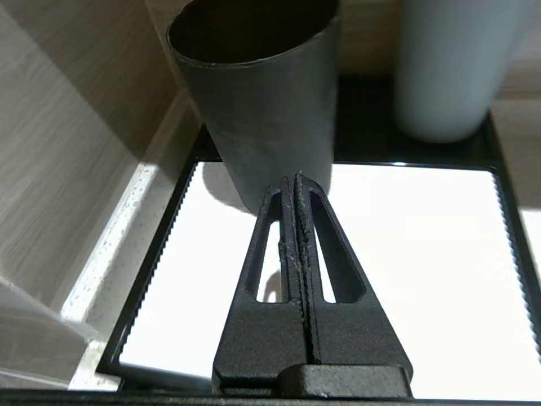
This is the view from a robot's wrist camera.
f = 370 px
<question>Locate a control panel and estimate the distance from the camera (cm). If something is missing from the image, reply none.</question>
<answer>none</answer>
<question>distance from camera to point (464, 237)? Measure in cm. Tell me briefly.</question>
<answer>It's 20.1 cm away.</answer>
<question>Determine the distance from point (76, 78) to point (435, 155). Measure in cm. Tell me briefly.</question>
<answer>I'd say 23.8 cm.</answer>
<question>Tell me the distance between the camera and the dark cup near (262, 96). Measure in cm. Tell me briefly. If something is missing from the image, reply none.</question>
<answer>Somewhere near 14.9 cm.</answer>
